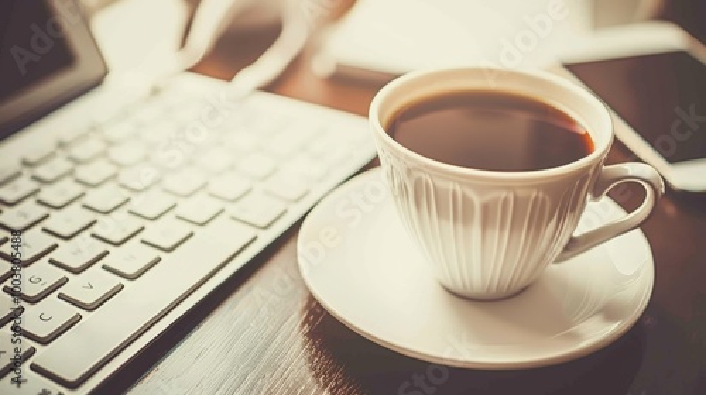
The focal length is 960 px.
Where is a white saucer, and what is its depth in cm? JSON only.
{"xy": [449, 322], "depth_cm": 36.0}
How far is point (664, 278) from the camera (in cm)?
38.9
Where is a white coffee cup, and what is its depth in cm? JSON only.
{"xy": [500, 203], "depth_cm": 33.9}
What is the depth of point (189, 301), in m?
0.37
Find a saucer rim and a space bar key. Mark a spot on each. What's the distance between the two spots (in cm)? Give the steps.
Saucer rim: at (469, 361), depth ≈ 33.3 cm
Space bar key: at (139, 308), depth ≈ 36.4 cm
Gap across the image ≈ 12.3 cm
Depth gap = 36.4 − 33.3 = 3.1 cm
Straight-line distance = √(gap across the image² + depth gap²) = √(12.3² + 3.1²) = 12.7 cm
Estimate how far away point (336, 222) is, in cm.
41.0
